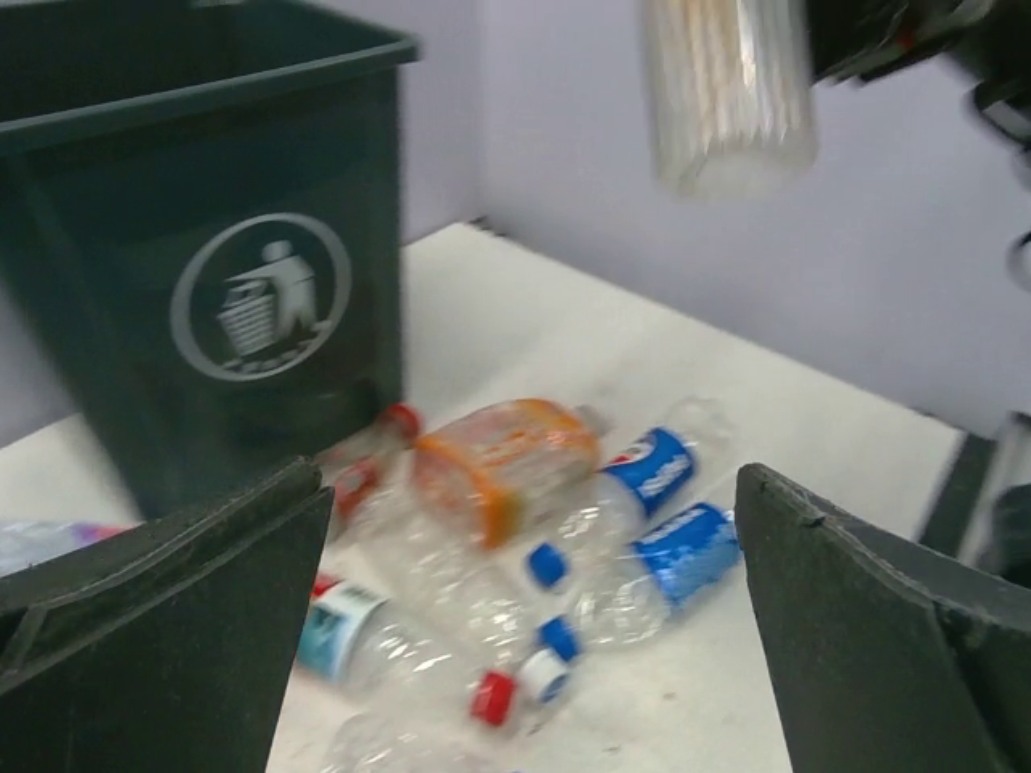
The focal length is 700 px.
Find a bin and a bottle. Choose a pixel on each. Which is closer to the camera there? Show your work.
Bin: at (149, 140), depth ≈ 38.0 cm
Bottle: at (670, 458), depth ≈ 58.5 cm
Depths: 38.0 < 58.5
Closer: bin
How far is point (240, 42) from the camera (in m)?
0.614
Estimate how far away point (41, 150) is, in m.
0.347
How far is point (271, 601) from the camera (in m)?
0.121
